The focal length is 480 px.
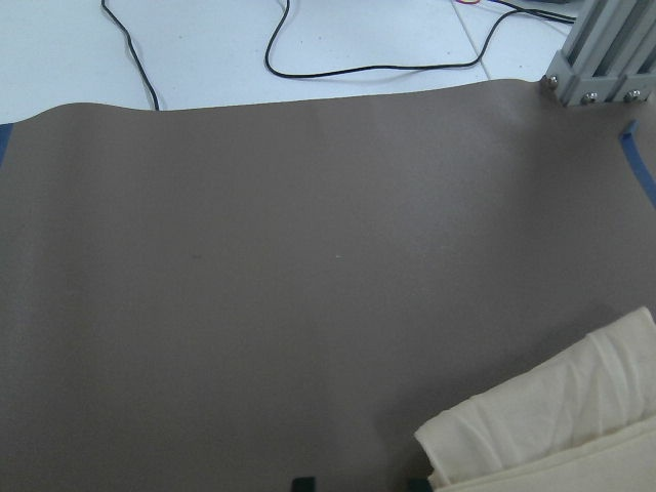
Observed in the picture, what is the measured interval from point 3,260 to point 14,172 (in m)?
0.063

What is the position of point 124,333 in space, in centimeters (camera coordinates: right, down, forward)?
(-10.0, 4.2, 23.4)

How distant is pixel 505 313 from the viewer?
24.7 cm

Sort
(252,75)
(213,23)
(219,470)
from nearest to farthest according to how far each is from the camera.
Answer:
(219,470) < (252,75) < (213,23)

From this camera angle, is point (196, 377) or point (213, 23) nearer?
point (196, 377)

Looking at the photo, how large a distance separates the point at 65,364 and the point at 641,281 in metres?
0.300

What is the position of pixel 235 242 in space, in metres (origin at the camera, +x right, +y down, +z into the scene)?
(-0.052, -0.004, 0.264)

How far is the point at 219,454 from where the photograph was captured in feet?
0.676

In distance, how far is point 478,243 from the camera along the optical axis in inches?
10.61

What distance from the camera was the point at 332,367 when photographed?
229 mm

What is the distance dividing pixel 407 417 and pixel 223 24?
1.622 ft

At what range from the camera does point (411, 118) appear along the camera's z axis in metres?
0.321

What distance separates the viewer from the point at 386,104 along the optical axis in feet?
1.076

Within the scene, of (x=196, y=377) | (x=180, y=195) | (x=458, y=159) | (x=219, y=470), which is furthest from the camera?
(x=458, y=159)

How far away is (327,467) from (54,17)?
0.581m

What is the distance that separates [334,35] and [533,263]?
391 mm

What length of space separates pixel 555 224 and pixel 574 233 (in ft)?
0.038

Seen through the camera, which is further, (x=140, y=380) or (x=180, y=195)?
(x=180, y=195)

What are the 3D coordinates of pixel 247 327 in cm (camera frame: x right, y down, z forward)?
(-4.0, 3.9, 23.8)

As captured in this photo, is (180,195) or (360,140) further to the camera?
(360,140)

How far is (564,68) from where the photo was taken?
31.4cm

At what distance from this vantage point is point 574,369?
21.5 centimetres

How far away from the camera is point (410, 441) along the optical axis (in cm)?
21.2
